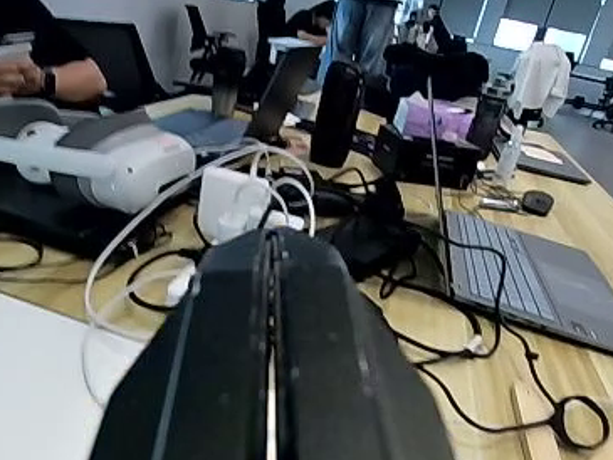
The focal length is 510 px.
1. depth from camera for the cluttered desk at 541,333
~627 millimeters
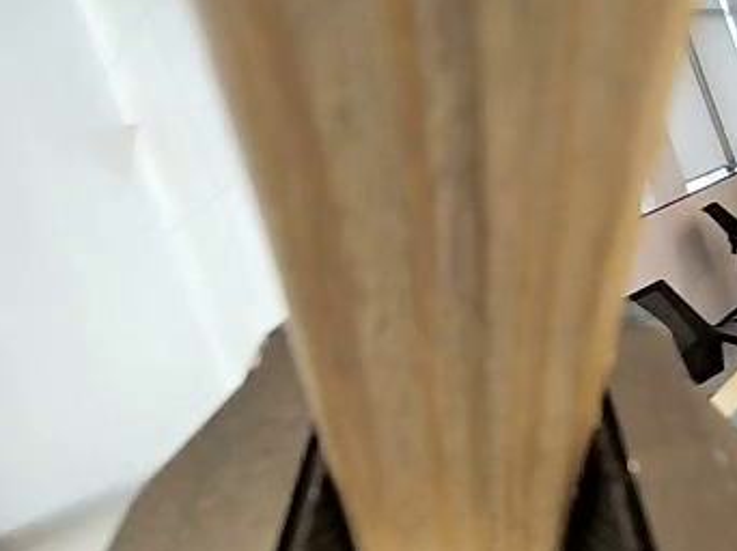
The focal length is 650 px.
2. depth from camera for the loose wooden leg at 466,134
~51 millimeters
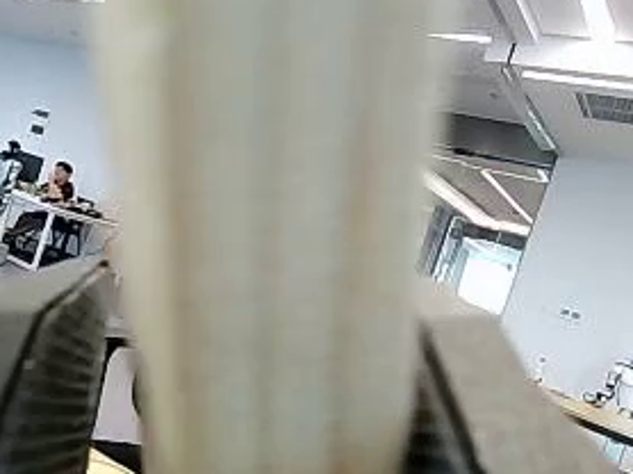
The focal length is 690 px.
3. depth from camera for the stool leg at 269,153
~57 millimeters
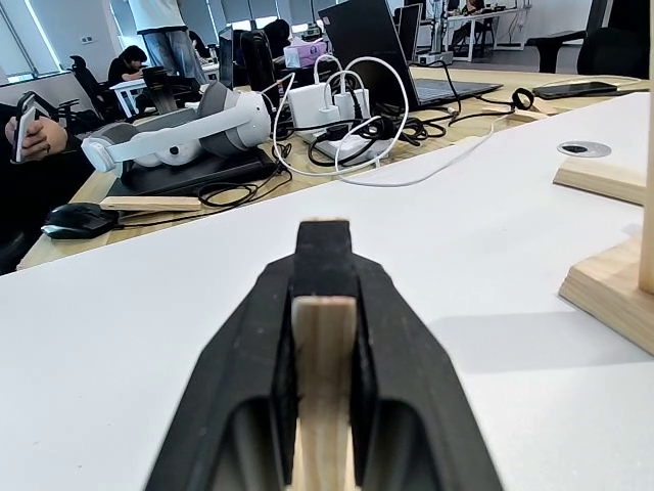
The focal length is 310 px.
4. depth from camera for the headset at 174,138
~485 millimeters
